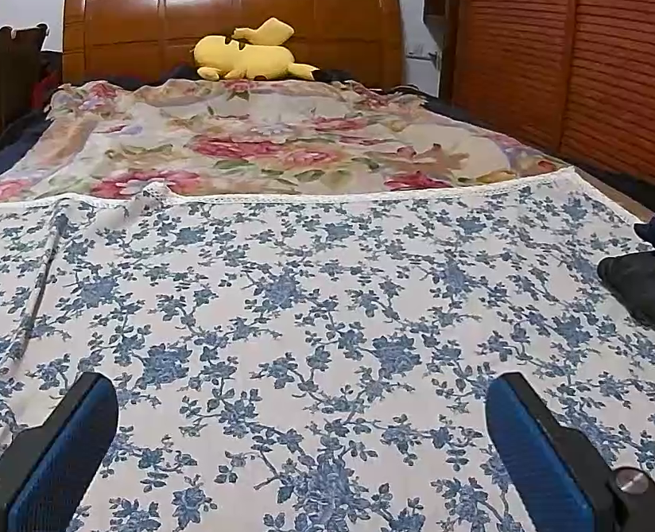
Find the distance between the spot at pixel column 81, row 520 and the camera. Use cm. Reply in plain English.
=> I'd estimate 25.7 cm.
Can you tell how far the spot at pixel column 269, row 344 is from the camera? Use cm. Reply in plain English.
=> I'd estimate 48.0 cm.
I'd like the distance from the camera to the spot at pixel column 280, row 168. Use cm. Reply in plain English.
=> The camera is 99.6 cm from the spot at pixel column 280, row 168.
